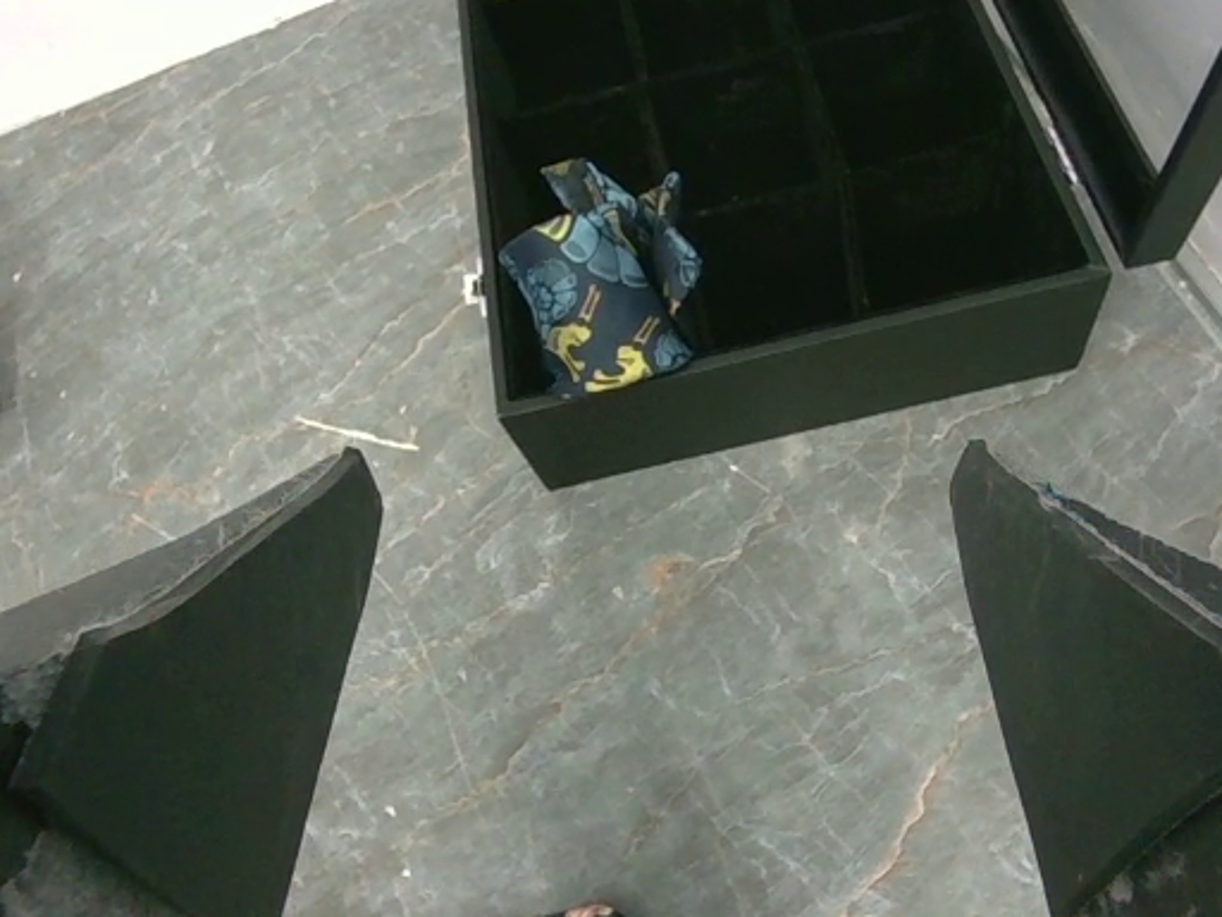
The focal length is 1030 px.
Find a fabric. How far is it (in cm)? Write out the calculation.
Pixel: (605, 266)
Edge pixels: (523, 293), (693, 246)
Span in pixels = √((693 - 523)² + (293 - 246)²) = 176 px
Actual span ≈ 6.7 cm
Distance = focal length · actual span / span in pixels = 1030 · 6.7 / 176 = 39.2 cm
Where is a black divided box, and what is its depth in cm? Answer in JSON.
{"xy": [772, 63], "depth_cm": 49.6}
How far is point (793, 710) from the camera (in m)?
0.40
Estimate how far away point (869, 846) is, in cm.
37.4
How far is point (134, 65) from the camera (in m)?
0.66
